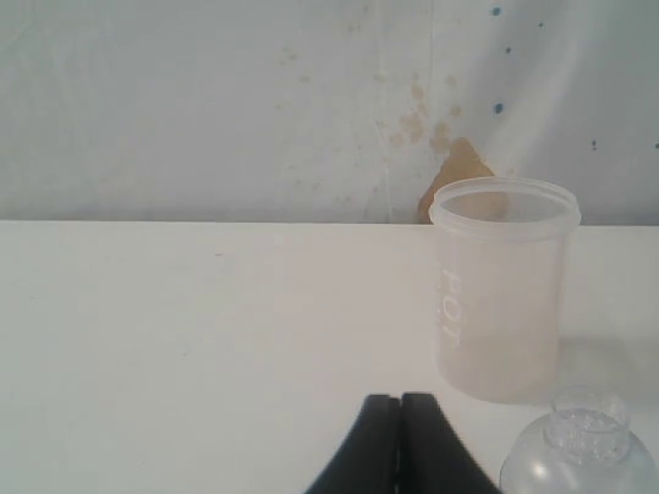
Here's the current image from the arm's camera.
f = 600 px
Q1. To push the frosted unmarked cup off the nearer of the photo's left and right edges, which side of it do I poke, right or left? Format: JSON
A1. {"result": "left"}

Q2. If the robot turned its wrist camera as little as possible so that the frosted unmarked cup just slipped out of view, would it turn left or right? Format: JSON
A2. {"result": "left"}

